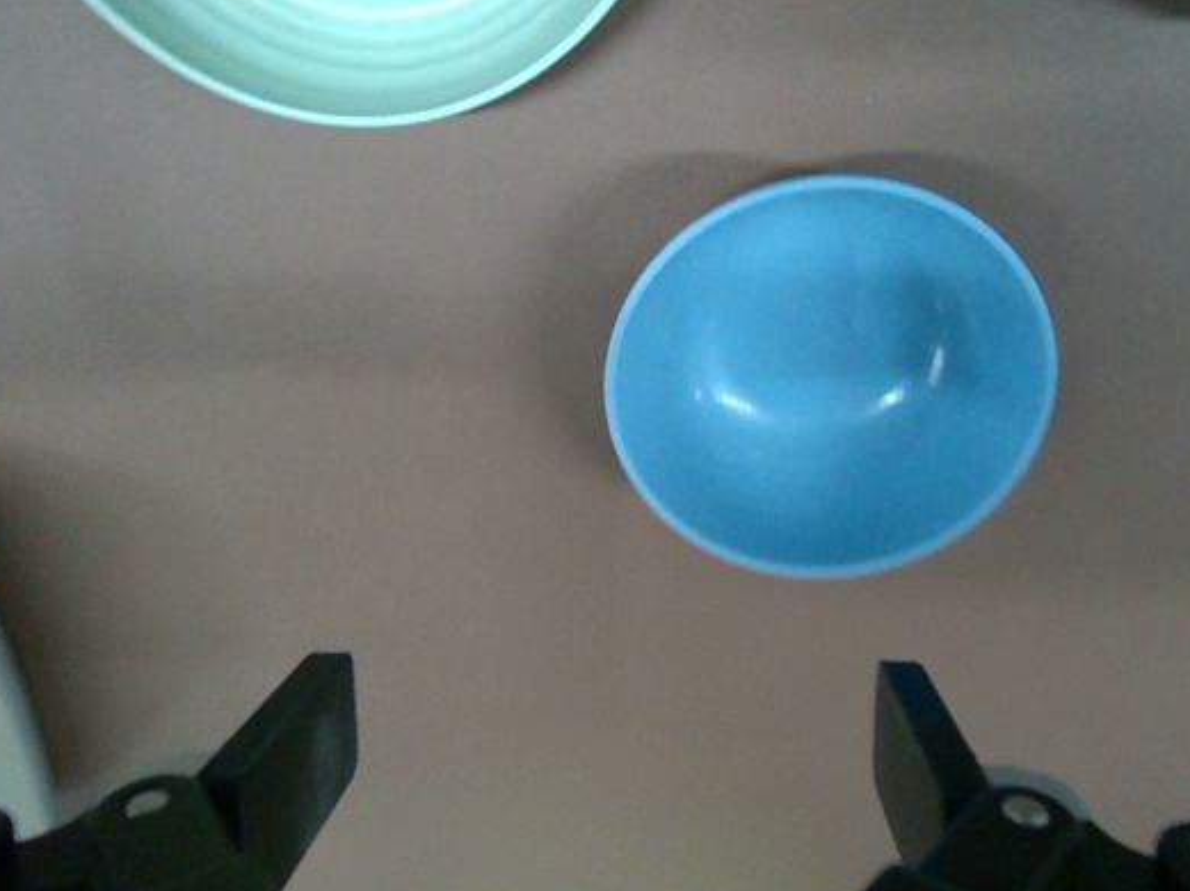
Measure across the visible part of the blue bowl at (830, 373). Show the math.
Actual size ≈ 13.5 cm
Edge pixels: (606, 376), (1054, 376)
Size in pixels = 1054 − 606 = 448 px
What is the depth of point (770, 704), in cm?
40.1
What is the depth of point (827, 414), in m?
0.319
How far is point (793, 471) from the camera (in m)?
0.320
